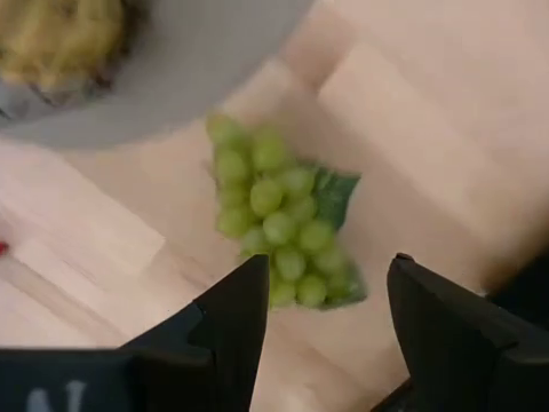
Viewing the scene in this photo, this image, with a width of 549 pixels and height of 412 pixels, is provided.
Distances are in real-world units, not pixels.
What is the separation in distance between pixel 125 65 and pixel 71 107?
0.05m

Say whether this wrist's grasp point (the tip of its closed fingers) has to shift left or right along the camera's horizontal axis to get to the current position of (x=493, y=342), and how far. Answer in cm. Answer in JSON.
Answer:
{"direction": "right", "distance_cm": 1.8}

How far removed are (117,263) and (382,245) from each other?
0.653ft

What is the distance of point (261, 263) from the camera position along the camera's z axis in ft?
0.31

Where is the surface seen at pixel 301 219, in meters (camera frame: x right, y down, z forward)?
(0.016, 0.008, 0.221)

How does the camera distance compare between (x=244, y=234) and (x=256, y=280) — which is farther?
(x=244, y=234)

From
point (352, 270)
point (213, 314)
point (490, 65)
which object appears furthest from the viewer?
point (352, 270)

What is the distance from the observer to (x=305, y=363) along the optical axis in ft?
0.97

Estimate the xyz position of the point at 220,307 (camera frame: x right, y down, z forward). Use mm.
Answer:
(-10, 19, 70)

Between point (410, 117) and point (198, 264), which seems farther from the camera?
point (198, 264)

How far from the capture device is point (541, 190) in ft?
0.74

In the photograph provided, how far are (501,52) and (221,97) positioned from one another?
168 mm

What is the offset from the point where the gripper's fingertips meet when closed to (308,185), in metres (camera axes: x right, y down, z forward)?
(0.004, -0.030, 0.113)

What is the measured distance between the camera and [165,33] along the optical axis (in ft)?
0.74

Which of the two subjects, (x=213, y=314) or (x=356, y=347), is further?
(x=356, y=347)

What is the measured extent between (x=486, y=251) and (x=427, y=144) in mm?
87

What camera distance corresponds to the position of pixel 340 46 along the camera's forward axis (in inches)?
8.46

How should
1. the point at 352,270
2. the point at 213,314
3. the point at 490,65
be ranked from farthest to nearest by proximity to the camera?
the point at 352,270
the point at 490,65
the point at 213,314

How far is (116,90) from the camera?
9.55 inches

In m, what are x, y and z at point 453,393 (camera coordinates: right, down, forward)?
(0.035, 0.036, 0.069)

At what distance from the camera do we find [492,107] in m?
0.21

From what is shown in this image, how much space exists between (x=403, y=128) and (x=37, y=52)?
19.6cm

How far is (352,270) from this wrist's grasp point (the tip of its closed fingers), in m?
0.16

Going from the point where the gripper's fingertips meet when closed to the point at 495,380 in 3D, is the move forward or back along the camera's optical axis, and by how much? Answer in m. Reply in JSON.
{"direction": "back", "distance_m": 0.052}

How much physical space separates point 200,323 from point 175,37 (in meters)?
0.21

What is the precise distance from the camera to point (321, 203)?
0.769ft

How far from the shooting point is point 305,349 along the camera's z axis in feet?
0.96
